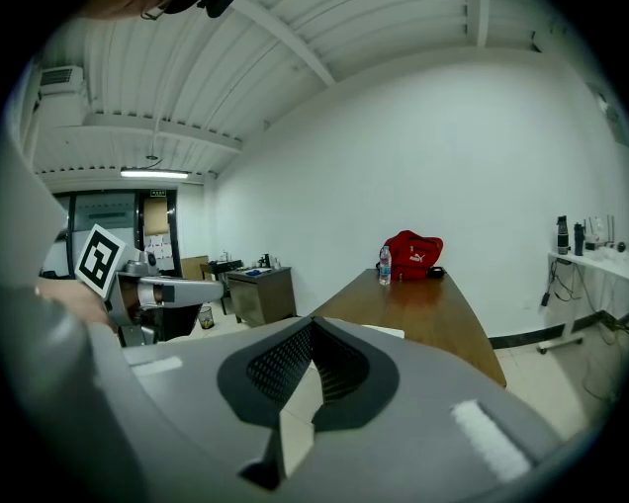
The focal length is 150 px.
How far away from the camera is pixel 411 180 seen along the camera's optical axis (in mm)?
909

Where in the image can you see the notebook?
(386, 330)

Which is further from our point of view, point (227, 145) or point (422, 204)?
point (227, 145)

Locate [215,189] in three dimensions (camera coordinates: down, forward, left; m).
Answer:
(-1.399, 2.875, 2.258)

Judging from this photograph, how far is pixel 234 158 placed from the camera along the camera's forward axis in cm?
227.7

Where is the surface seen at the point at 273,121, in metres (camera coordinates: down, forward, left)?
(-1.816, 1.637, 0.577)

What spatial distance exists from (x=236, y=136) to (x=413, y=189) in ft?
8.896

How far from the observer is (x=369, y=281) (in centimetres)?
90.2

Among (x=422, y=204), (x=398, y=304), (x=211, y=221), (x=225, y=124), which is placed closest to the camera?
(x=398, y=304)

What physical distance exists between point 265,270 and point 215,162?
268.7 cm

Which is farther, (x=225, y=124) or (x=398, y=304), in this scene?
(x=225, y=124)

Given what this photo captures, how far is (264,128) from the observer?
172.9cm

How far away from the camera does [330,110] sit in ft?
3.798

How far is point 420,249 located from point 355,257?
1.801 ft

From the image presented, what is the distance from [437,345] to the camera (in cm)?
27.6

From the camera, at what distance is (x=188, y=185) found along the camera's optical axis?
2702 mm

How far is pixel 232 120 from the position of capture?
61.44 inches

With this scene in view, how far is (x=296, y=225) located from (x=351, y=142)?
978mm
